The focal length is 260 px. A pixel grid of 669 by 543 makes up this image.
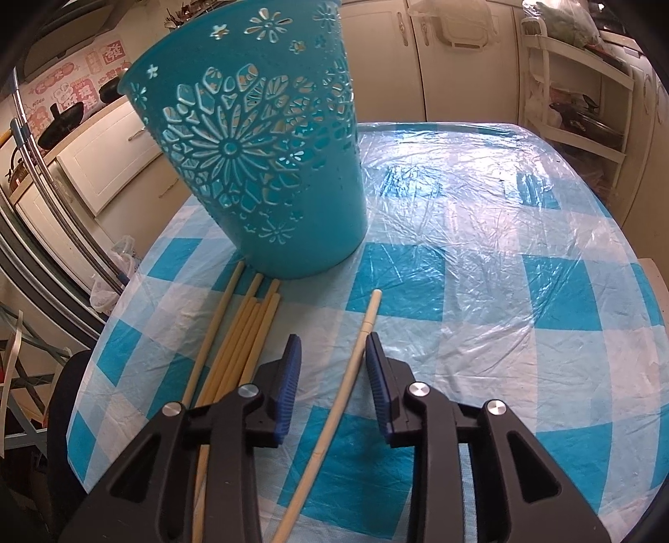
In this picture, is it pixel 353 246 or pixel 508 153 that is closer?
pixel 353 246

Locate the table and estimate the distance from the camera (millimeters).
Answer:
(523, 234), 146 millimeters

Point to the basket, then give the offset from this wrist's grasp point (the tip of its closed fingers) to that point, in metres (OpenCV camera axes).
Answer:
(259, 167), offset (-0.034, -0.086, -0.027)

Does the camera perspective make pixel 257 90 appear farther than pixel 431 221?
No

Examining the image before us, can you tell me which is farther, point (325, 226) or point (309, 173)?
point (325, 226)

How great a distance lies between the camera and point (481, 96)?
0.619 metres

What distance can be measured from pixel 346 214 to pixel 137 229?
3.818ft

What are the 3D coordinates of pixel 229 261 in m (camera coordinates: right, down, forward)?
(-0.087, -0.015, 0.201)

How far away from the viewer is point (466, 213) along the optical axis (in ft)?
0.565

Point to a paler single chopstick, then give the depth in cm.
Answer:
(356, 355), 12.8 cm

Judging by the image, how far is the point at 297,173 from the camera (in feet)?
0.367

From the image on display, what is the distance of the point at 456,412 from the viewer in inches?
2.76

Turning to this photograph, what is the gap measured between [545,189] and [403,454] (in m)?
0.242

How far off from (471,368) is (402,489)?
0.216 ft

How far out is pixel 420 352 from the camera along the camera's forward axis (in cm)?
12.0

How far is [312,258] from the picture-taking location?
0.516 ft

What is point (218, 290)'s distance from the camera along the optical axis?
183 mm

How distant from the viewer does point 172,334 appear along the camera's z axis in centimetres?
16.5

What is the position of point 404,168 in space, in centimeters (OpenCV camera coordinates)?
(6.9, -10.7, 22.5)

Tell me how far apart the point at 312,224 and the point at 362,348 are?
0.072 metres
